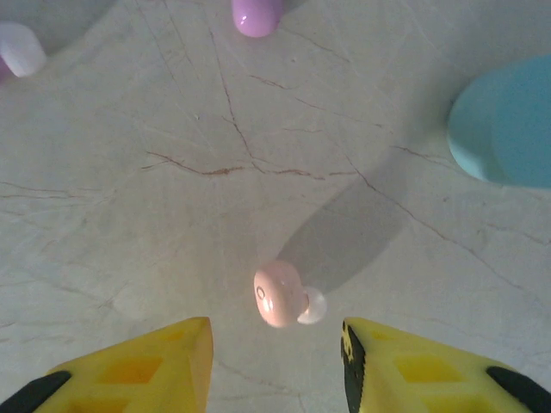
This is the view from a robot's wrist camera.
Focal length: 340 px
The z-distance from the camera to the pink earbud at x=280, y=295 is 110mm.
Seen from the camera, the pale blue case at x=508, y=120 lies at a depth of 96mm.
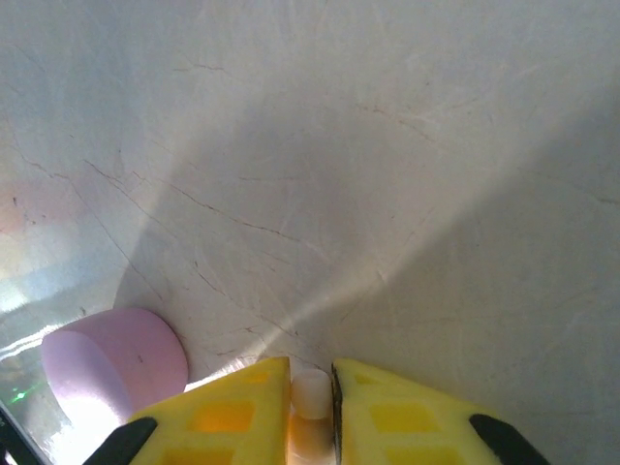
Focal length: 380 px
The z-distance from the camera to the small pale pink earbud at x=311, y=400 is 86mm.
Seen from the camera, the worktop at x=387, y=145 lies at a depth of 71mm.
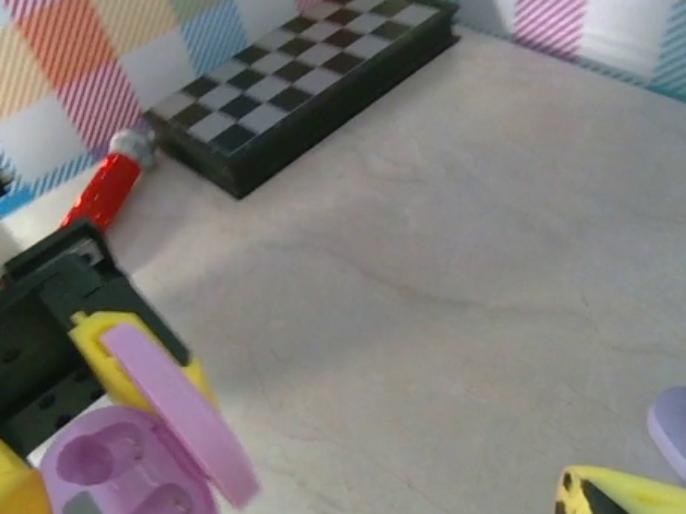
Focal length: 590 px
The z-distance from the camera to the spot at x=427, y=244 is 519mm.
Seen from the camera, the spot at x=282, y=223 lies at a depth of 567mm.
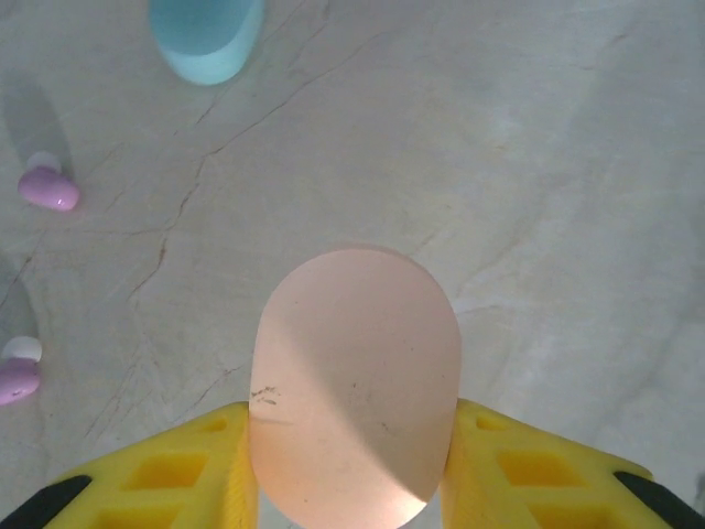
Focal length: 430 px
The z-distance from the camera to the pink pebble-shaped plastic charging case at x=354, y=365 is 81mm.
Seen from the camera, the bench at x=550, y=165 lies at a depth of 199mm.
